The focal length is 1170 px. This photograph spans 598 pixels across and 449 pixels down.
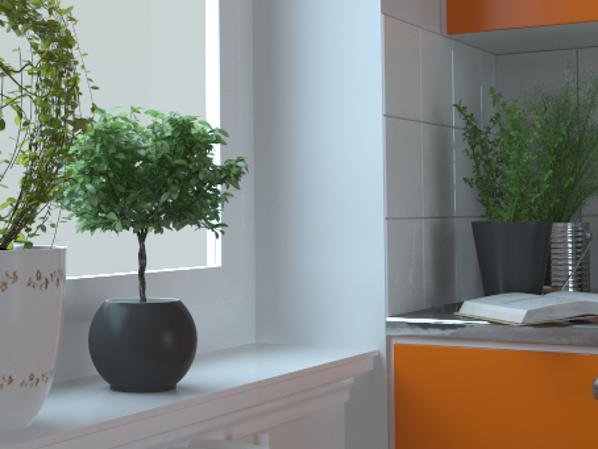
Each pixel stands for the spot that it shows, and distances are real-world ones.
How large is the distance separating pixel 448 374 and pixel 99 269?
671mm

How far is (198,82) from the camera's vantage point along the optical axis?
2043 mm

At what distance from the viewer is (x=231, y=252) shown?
2125mm

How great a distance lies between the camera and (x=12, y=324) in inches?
50.0

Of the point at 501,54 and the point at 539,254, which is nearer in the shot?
the point at 539,254

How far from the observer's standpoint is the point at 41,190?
1.46 m

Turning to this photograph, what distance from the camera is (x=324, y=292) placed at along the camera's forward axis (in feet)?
7.19

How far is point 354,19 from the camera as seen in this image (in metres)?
2.16

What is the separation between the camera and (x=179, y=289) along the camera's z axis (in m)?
1.97

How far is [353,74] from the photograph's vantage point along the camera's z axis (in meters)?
2.16

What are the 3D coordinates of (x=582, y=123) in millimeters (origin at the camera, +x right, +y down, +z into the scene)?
(568, -206, 2420)

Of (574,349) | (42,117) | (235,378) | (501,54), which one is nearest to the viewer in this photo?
(42,117)

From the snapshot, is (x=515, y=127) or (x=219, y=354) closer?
(x=219, y=354)

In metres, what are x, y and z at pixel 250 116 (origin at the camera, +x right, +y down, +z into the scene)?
(-0.09, -0.21, 2.24)

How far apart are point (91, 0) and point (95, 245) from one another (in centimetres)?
38

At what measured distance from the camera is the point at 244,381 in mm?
1738

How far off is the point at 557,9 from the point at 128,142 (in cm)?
107

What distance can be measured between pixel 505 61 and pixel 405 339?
0.87m

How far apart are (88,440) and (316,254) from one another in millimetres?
887

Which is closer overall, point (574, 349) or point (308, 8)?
point (574, 349)

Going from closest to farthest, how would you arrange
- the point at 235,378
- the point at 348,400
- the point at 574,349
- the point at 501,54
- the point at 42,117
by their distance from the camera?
the point at 42,117, the point at 235,378, the point at 574,349, the point at 348,400, the point at 501,54

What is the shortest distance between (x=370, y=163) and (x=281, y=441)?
1.75 feet

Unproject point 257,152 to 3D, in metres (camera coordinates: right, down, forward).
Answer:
(-0.08, -0.14, 2.25)
